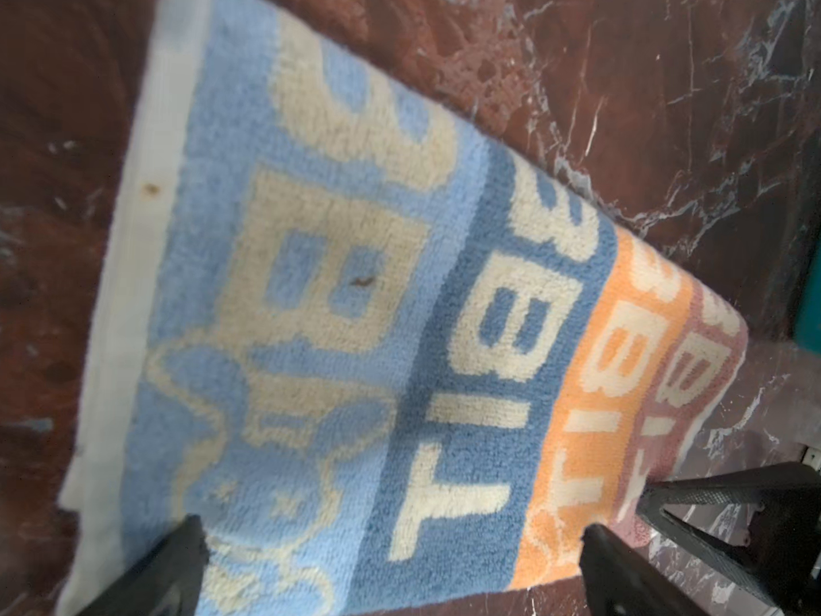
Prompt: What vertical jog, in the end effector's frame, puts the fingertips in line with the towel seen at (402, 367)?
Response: 3.1 centimetres up

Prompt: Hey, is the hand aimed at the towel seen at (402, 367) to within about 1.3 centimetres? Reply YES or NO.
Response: NO

